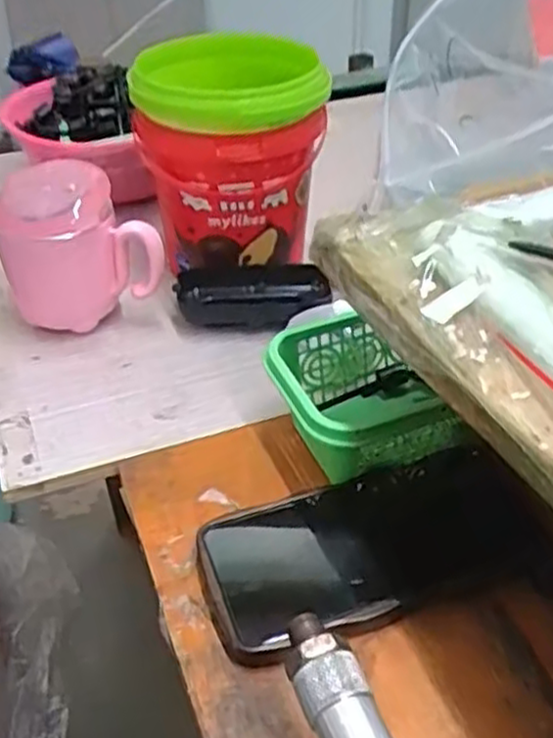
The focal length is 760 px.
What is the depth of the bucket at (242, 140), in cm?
55.3
